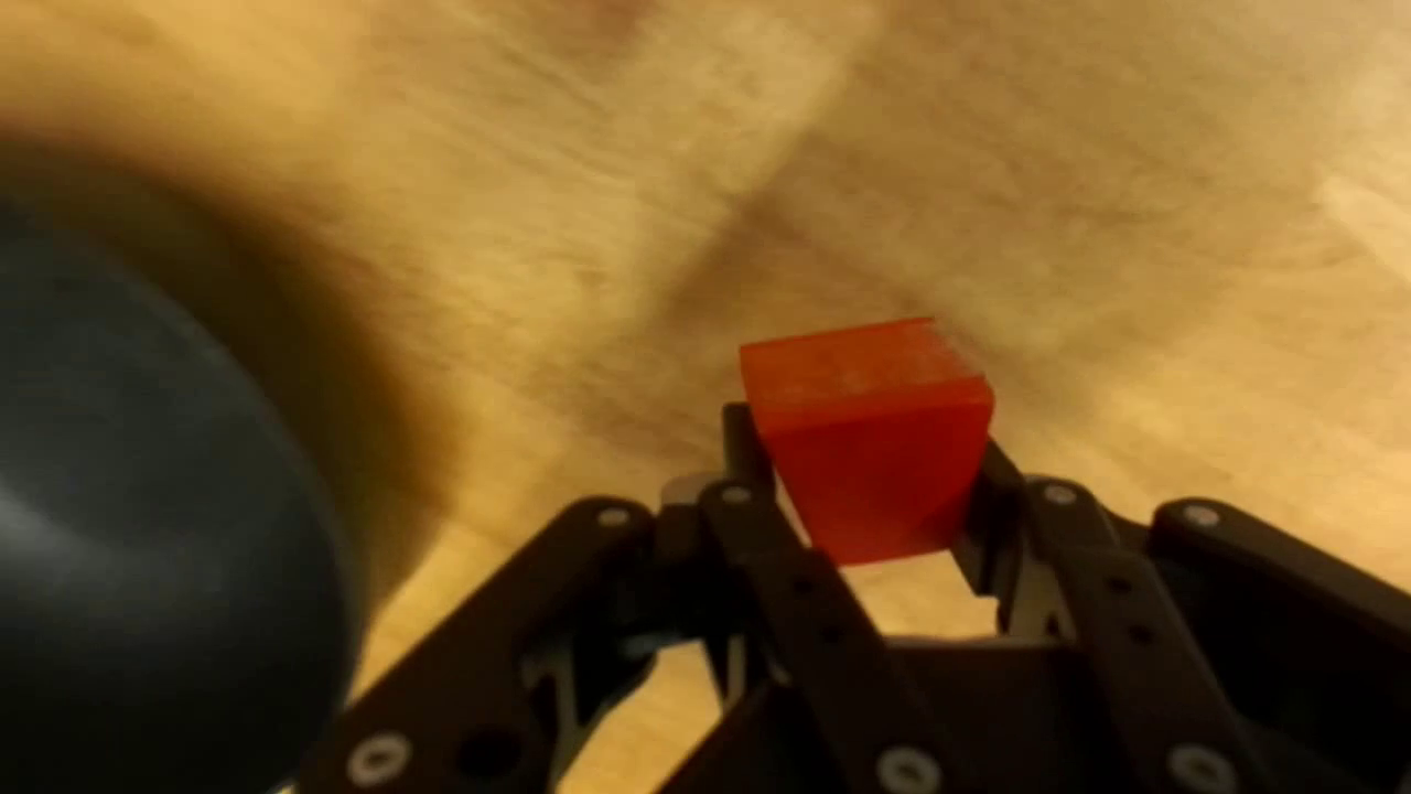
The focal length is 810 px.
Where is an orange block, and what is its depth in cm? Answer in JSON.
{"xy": [871, 426], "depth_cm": 13.6}
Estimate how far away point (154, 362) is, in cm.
20.9
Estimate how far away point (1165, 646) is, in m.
0.086
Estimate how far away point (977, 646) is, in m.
0.096
